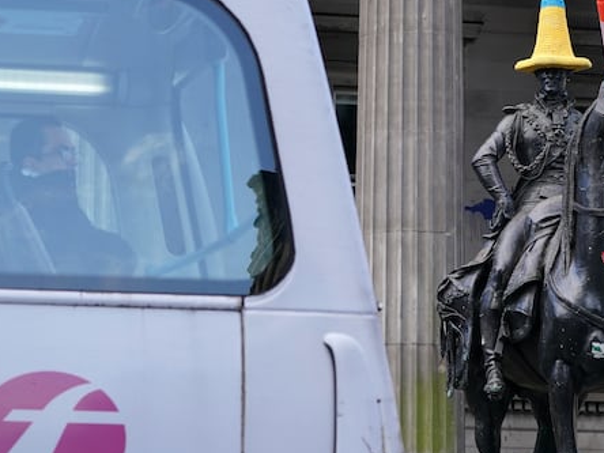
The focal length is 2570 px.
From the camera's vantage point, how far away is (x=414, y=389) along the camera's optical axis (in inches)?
1146

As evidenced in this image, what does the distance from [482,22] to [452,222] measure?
1045 cm

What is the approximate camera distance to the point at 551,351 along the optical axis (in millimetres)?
20008

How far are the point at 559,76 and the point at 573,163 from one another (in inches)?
97.6

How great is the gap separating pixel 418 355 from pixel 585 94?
429 inches

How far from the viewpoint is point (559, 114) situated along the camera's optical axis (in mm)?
21584

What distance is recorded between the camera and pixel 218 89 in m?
10.1

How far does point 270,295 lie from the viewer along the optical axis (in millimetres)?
9797

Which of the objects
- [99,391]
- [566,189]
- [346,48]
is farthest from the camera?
[346,48]

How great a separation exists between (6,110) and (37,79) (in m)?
0.18

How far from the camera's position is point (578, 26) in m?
39.6

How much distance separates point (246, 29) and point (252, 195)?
26.4 inches

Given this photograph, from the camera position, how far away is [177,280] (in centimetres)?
979

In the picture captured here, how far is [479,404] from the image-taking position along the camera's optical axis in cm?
2135

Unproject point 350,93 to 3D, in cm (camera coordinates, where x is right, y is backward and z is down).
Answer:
(73, -3893, -202)

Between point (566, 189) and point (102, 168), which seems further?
point (566, 189)

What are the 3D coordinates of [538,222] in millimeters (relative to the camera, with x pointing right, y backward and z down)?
(1897, -20665, -33)

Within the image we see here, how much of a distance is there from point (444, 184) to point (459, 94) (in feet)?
4.07

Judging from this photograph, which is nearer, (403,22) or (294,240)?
(294,240)

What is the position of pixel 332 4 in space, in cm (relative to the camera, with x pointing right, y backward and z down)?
(46, -3904, -337)

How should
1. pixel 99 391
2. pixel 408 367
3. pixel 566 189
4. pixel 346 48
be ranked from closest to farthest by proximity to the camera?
pixel 99 391, pixel 566 189, pixel 408 367, pixel 346 48

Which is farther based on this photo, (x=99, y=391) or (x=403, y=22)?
(x=403, y=22)

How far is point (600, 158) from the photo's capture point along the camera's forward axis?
1923 cm
